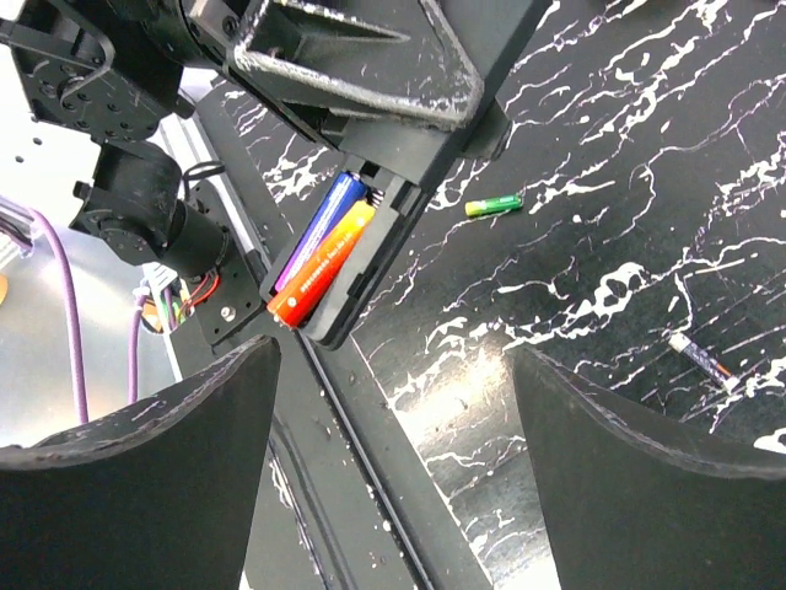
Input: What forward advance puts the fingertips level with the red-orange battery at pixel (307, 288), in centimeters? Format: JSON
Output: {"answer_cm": 1.2}
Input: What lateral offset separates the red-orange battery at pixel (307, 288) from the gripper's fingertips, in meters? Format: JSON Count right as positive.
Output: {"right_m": -0.025}
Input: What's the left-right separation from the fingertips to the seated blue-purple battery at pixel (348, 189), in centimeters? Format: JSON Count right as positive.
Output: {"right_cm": -1.3}
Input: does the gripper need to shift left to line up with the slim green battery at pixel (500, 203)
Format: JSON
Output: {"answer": false}
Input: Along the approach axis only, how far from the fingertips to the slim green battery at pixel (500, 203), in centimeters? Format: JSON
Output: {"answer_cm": 22.0}
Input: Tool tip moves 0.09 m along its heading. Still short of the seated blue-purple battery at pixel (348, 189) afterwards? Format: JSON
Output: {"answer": false}
